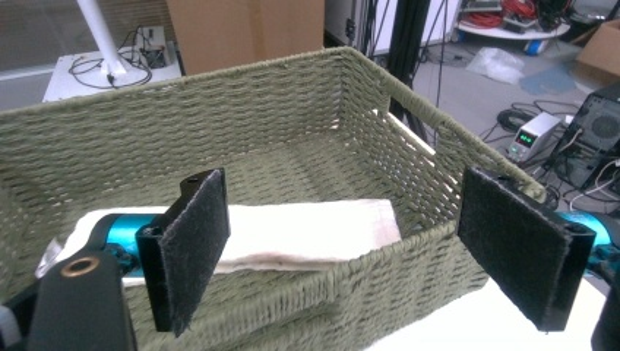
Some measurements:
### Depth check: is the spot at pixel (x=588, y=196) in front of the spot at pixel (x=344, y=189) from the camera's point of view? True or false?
False.

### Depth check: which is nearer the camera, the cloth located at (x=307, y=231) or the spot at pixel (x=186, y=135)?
cloth located at (x=307, y=231)

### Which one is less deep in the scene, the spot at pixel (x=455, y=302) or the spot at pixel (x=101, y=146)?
spot at pixel (x=455, y=302)

